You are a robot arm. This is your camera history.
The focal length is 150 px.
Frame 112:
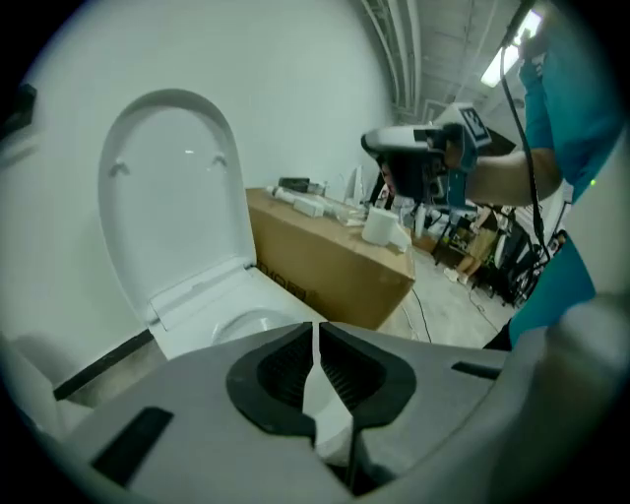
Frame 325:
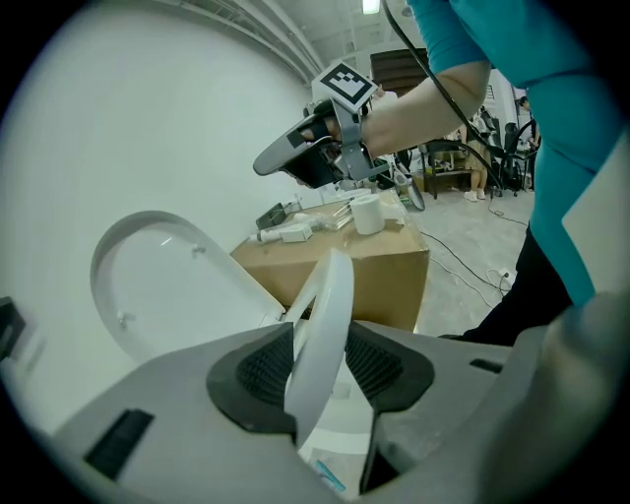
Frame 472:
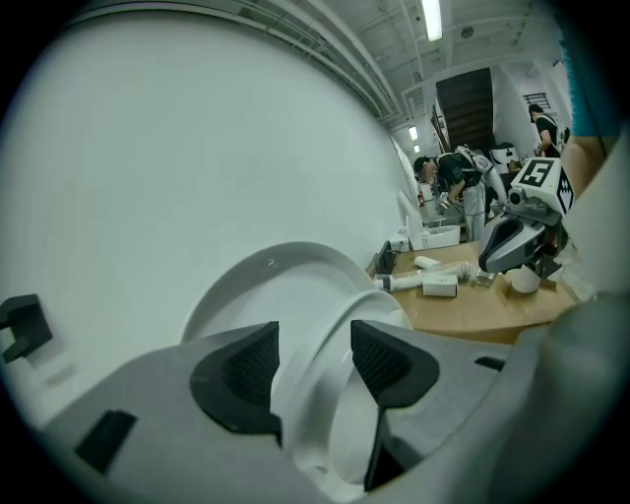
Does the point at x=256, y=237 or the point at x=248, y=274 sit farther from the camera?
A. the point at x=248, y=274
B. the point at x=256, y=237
B.
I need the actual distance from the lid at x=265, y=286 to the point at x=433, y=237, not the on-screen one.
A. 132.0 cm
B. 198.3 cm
B.
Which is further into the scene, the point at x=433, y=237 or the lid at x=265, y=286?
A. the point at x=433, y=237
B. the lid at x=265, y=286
A.
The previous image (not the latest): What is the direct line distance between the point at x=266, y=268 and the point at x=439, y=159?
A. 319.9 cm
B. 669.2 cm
A.
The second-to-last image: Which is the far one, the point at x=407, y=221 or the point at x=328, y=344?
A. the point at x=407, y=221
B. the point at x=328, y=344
A.
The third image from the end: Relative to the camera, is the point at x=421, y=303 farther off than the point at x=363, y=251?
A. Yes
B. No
A.
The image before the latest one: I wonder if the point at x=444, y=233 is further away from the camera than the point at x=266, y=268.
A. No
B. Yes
B.
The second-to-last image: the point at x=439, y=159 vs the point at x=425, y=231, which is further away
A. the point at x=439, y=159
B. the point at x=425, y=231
A.
